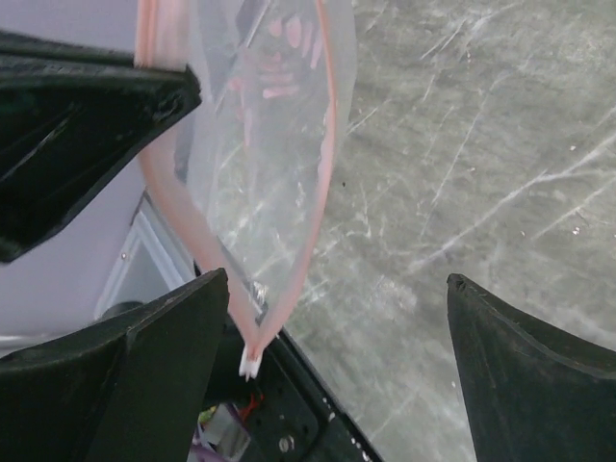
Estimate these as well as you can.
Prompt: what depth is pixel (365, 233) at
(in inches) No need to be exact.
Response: approx. 13 inches

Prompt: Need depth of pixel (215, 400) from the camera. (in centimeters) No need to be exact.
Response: approx. 35 centimeters

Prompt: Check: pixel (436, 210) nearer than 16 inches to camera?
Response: yes

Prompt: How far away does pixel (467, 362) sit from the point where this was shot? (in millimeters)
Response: approx. 120 millimeters

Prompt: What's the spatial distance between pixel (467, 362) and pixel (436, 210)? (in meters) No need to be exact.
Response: approx. 0.18 meters

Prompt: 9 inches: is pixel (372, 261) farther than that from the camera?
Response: yes

